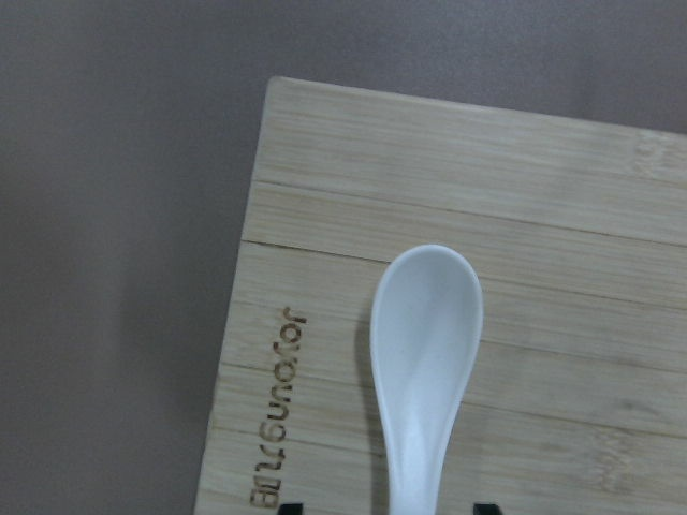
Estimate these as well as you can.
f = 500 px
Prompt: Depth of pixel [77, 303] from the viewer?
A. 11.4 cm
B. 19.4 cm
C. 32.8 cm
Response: B

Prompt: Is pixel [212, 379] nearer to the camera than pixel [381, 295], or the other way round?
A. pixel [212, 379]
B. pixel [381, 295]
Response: B

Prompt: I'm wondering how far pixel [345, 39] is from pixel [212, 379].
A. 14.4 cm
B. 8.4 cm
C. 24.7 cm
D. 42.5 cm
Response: A

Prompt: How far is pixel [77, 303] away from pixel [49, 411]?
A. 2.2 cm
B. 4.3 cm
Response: B

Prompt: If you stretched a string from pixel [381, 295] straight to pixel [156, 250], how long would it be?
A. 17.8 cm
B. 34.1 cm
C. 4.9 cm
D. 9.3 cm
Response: D

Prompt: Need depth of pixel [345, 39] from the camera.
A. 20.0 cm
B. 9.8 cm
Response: A

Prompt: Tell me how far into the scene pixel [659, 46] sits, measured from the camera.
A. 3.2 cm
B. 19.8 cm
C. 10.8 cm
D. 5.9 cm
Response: B

